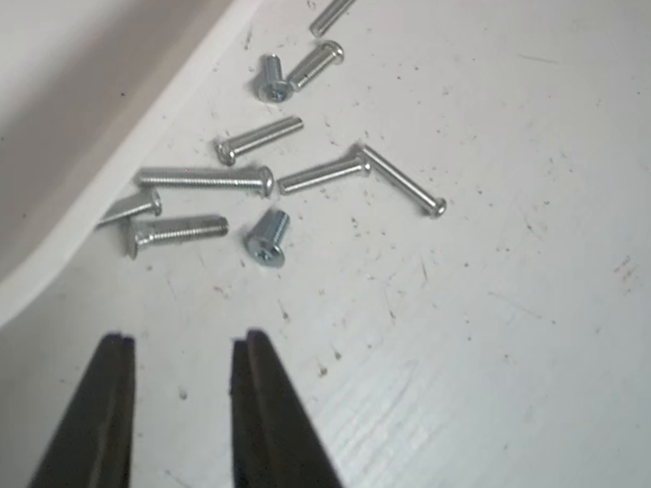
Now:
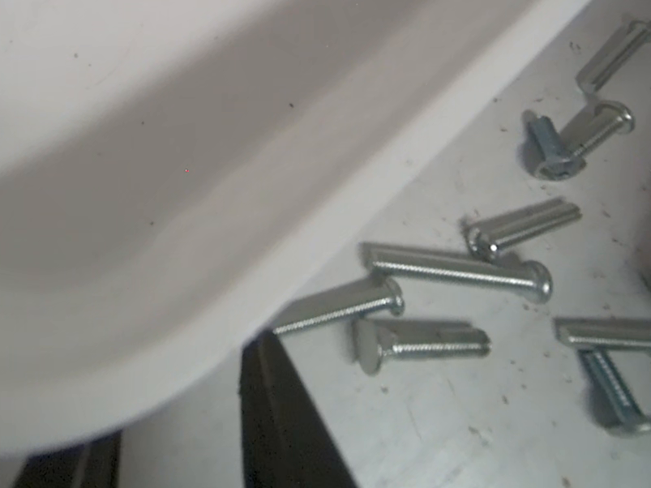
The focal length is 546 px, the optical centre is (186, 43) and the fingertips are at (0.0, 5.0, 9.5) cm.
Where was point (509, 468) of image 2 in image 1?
[243, 311]
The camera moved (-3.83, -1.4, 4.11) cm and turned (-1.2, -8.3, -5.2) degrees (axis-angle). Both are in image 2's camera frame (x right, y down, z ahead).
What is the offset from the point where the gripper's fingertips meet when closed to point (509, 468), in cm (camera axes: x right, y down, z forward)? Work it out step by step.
Match in image 1: (243, 311)
Lens distortion: small
Corrected for the turn = (243, 311) rotated by (1.2, 8.3, 5.2) degrees = (299, 311)
Disparity in x = 299 - 509 = -210 px
Pixels from centre = 299 - 186 = 113 px
Depth = (focal length * move right - pixels from centre * move ahead) / disparity = (546 * (-3.83) - 113 * 4.11) / (-210) = (-2091.18 - 464.43) / (-210) = -2555.61 / (-210) = 12.2 cm
Right of the camera ≈ 7.3 cm
Down from the camera ≈ 9.0 cm
Offset = (right, down, depth) - fingertips = (7.3, 9.0, 12.2) - (0.0, 5.0, 9.5) = (7.3, 4.0, 2.7) cm
Between the fingers? no
